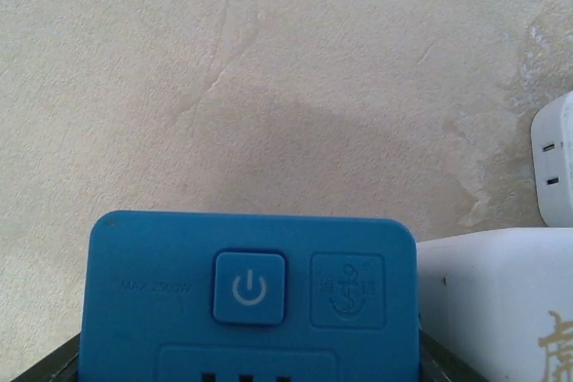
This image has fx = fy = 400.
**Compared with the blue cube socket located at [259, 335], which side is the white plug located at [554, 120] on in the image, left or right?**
right

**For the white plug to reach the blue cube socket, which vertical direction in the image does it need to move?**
down

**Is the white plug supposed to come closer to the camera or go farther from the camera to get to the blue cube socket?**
closer

